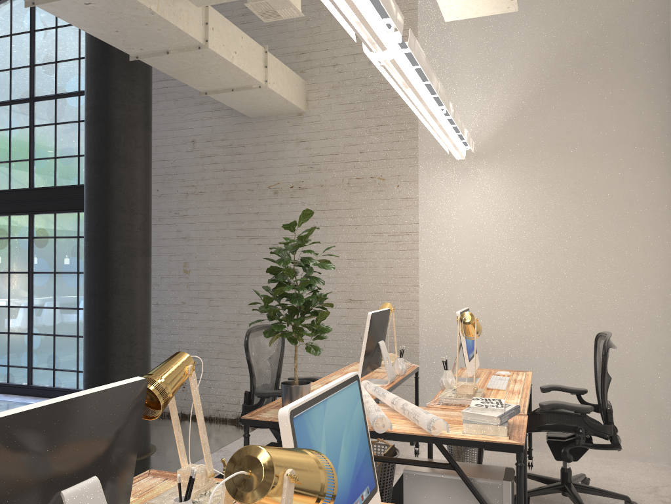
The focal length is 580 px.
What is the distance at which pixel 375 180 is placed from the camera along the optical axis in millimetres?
5296

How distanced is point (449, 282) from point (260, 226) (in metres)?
1.91

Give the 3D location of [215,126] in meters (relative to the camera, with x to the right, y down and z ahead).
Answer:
(-1.21, -1.36, 5.88)

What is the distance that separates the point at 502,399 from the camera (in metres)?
2.83

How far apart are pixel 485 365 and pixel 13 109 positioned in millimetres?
6404

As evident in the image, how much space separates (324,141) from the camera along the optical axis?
5475 millimetres

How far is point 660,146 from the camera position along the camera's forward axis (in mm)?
4518

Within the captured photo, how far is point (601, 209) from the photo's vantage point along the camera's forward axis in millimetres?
4651

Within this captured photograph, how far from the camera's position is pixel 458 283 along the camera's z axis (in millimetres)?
5030

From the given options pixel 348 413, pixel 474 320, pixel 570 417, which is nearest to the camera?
pixel 348 413

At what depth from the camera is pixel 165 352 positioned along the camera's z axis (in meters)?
6.04

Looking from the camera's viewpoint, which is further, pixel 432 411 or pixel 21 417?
pixel 432 411

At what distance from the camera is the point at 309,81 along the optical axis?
5.53 metres

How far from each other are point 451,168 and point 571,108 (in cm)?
107

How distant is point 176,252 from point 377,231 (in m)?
2.16

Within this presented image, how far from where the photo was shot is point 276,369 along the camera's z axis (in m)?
4.31

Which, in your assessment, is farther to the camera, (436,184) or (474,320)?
(436,184)

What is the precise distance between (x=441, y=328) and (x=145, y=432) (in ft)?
8.62

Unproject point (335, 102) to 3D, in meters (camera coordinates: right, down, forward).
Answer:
(0.00, -1.49, 5.45)

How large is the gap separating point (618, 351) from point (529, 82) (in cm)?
231

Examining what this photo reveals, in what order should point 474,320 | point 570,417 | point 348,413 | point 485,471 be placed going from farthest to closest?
point 570,417
point 474,320
point 485,471
point 348,413

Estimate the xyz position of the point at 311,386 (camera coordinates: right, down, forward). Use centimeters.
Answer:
(-15, 81, 374)
